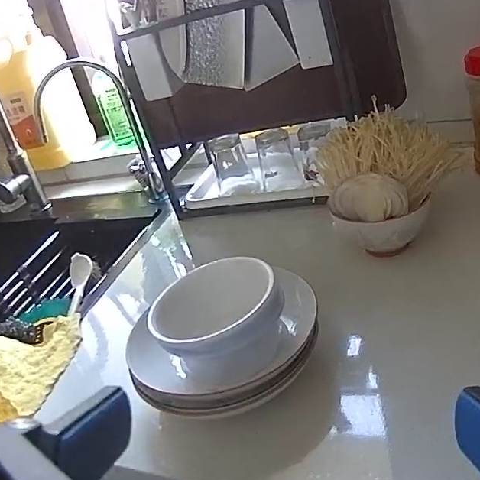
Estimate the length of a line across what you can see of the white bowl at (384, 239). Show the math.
Physical span: about 9.2 cm
Edge pixels: (341, 237), (423, 224)
Span in the image = sqrt((423 - 341)^2 + (237 - 224)^2) = 83 px
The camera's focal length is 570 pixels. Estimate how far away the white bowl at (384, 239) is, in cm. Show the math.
Depth = focal length * physical span / span in the image = 570 * 9.2 / 83 = 63.2 cm
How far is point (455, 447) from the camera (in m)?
0.415
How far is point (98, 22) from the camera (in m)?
1.028
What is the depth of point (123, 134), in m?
1.062
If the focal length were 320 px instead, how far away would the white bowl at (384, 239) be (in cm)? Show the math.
Depth = focal length * physical span / span in the image = 320 * 9.2 / 83 = 35.5 cm
